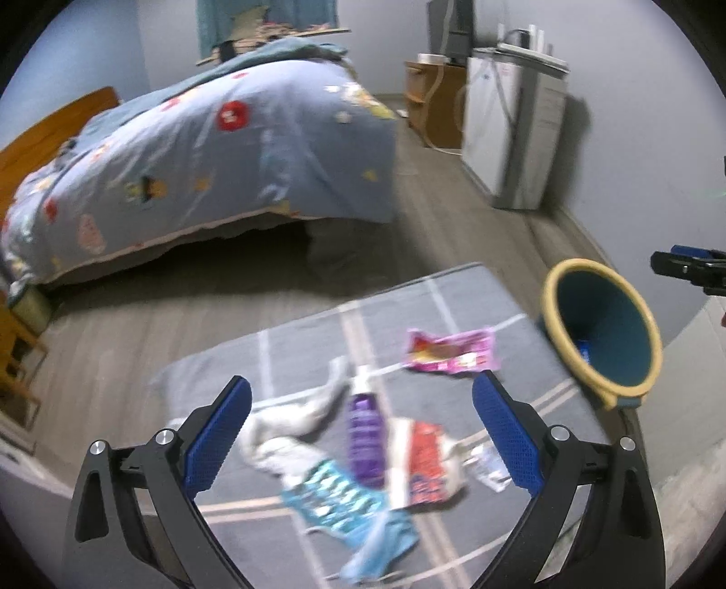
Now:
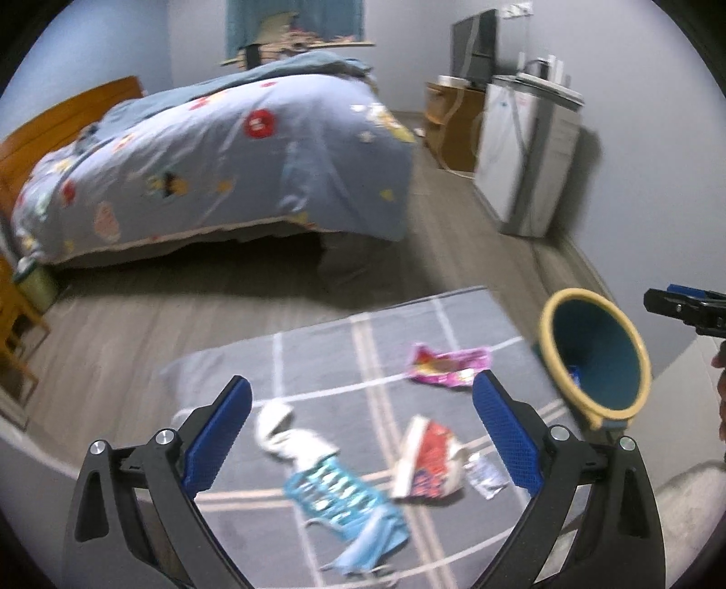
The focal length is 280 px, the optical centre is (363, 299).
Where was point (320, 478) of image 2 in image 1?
[318, 483]
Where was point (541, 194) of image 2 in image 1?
[532, 165]
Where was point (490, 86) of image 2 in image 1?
[471, 60]
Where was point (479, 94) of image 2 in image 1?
[460, 70]
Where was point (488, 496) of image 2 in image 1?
[498, 489]
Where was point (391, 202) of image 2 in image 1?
[375, 182]
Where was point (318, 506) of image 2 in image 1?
[318, 513]
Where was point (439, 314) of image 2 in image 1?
[434, 295]
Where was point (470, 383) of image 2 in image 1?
[473, 370]
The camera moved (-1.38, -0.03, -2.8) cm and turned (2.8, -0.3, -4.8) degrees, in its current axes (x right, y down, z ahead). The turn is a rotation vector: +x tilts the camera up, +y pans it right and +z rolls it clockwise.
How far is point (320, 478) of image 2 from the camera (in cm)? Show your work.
In image 1: (318, 483)
Lens distortion: too large to triangulate
Estimated depth: about 25.6 cm
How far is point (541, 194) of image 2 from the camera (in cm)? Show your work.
In image 1: (532, 165)
Lens distortion: too large to triangulate
Estimated depth: about 83.9 cm
